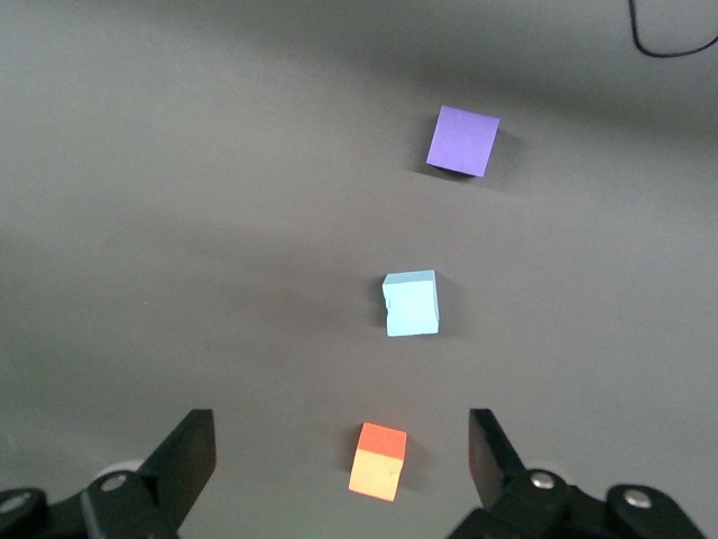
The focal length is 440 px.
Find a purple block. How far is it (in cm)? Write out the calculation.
Pixel: (465, 134)
Edge pixels: (455, 171), (470, 113)
Size in the image = sqrt((470 - 455)^2 + (171 - 113)^2) = 60 px
Physical size ≈ 6.1 cm
Depth = focal length * physical size / size in the image = 440 * 6.1 / 60 = 44.7 cm
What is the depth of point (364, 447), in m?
0.550
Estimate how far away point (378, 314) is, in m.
0.564
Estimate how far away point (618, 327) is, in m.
0.520
